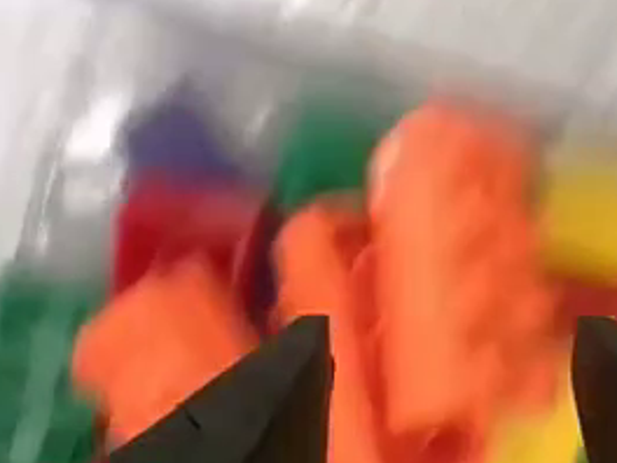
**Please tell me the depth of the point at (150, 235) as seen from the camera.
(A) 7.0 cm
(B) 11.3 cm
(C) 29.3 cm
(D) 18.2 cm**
D

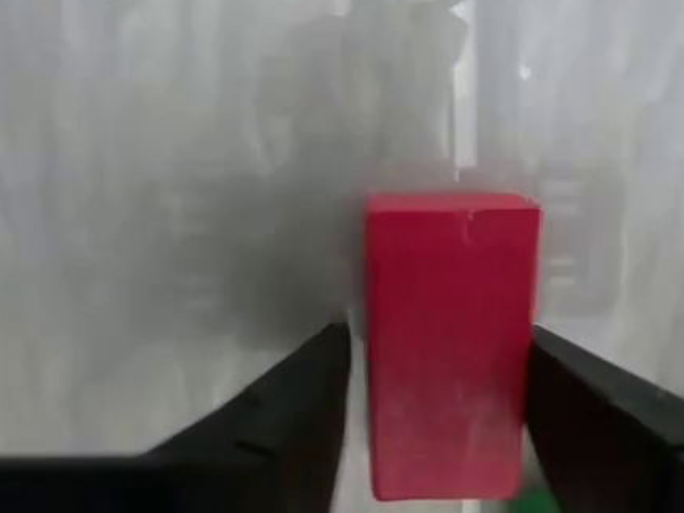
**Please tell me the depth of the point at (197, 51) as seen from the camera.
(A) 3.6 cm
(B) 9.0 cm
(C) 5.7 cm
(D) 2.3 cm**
B

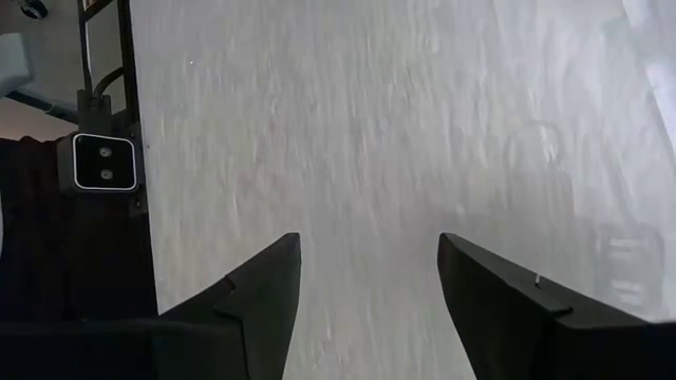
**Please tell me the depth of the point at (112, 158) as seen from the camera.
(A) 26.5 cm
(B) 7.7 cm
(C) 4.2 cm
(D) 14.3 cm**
A

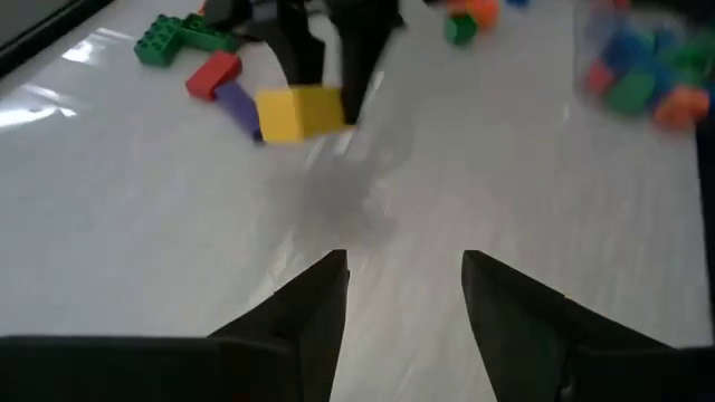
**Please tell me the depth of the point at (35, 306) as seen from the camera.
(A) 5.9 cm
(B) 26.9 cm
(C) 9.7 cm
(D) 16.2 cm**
B

